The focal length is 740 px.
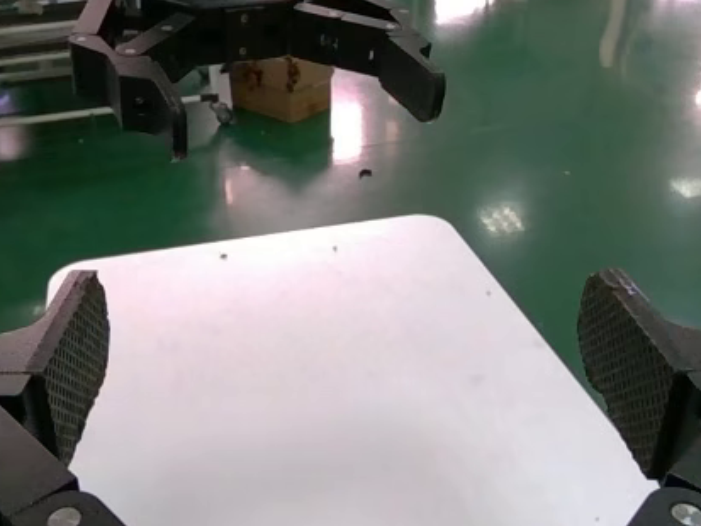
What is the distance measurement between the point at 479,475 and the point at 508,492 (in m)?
0.030

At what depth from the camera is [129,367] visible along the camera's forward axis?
80.8 centimetres

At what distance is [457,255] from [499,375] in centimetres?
23.4

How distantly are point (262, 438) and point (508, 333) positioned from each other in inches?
12.45

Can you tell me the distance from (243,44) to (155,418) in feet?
1.591

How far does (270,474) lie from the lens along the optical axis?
69.1 cm

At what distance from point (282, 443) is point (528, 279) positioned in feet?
4.080

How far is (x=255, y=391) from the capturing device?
78.3 centimetres

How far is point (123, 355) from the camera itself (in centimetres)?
82.6

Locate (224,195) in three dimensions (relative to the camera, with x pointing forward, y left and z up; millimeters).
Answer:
(2244, 387, 205)

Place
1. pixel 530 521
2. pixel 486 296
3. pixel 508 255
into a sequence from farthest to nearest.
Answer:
pixel 508 255, pixel 486 296, pixel 530 521

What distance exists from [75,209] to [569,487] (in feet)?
6.134

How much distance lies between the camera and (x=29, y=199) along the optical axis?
2.258 meters

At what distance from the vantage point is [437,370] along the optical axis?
0.816 meters

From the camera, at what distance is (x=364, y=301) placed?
0.921m

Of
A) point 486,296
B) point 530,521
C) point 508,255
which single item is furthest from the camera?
point 508,255

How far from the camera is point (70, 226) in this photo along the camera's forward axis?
2113mm

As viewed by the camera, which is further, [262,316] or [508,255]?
[508,255]

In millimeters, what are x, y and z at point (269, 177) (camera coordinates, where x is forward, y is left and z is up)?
(2330, 261, 271)

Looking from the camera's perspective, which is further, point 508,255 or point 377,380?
point 508,255

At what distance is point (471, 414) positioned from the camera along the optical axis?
761mm

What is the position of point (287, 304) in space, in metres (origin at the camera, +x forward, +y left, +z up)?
(0.914, 0.079, -0.051)
